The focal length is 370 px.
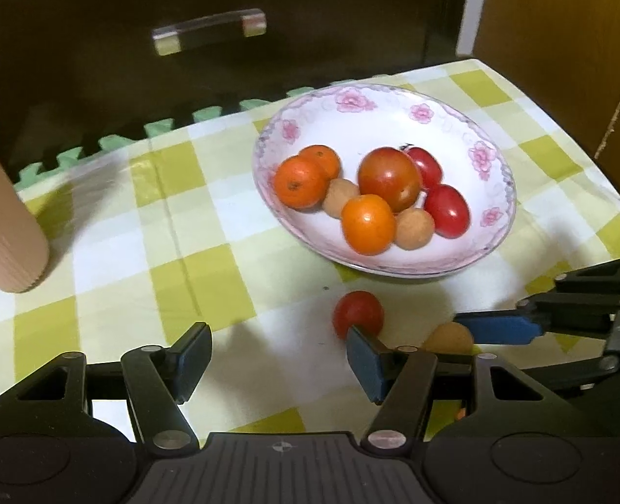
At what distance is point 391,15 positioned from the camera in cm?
30.3

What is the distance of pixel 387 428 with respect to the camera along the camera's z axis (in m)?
0.067

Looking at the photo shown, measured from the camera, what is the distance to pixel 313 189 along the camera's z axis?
0.218 metres

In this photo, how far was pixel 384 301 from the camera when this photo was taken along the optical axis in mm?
218

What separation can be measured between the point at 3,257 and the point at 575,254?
1.364 ft

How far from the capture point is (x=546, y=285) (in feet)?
0.734

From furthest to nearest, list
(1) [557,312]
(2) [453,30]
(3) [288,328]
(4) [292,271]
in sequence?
(2) [453,30], (4) [292,271], (3) [288,328], (1) [557,312]

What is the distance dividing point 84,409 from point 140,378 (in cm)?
2.0

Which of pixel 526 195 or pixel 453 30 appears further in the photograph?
pixel 453 30

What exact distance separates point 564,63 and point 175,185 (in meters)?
0.817

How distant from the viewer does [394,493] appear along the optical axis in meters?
0.047

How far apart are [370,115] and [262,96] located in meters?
0.111

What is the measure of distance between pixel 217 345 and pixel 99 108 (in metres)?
0.239

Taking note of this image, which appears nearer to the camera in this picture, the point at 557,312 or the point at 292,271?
the point at 557,312

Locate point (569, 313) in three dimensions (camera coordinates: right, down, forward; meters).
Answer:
(0.122, 0.029, 0.138)

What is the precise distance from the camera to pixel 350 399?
18.4 centimetres

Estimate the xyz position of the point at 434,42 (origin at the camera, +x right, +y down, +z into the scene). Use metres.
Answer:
(0.143, -0.231, 0.341)

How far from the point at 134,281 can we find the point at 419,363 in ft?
0.616

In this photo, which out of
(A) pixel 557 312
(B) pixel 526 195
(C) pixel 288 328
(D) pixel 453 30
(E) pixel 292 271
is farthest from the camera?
(D) pixel 453 30

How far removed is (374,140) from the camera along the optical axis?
28.8 centimetres

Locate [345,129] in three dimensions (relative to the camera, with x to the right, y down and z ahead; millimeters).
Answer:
(30, -100, 288)

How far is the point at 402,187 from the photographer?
221 mm

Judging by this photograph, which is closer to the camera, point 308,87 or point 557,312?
point 557,312
